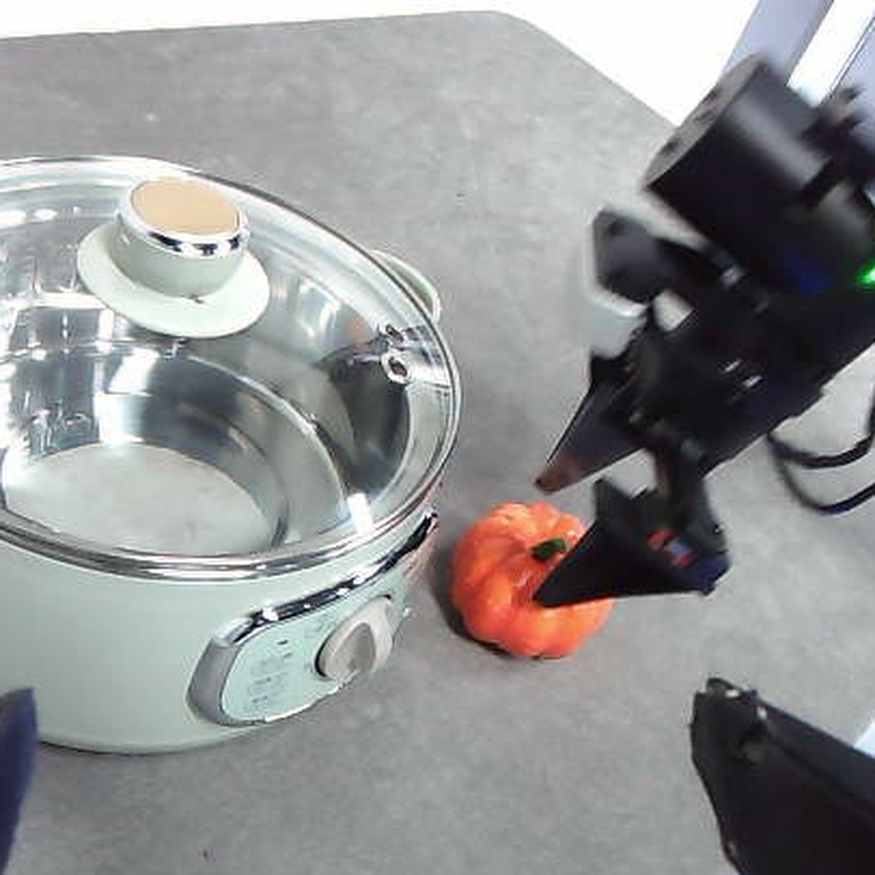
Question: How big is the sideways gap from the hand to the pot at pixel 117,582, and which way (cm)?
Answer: left: 8.2

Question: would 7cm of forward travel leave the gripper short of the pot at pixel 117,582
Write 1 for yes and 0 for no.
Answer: 1

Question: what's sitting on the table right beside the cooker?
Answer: an orange pumpkin

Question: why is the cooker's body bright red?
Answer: it isn't red, the cooker's body is a pale green.

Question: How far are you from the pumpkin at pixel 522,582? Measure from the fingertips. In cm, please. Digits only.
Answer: 35.2

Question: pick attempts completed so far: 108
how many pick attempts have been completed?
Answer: 108 pick attempts have been completed so far.

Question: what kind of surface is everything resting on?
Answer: a grey tabletop

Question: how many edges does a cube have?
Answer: a cube has 12 edges.

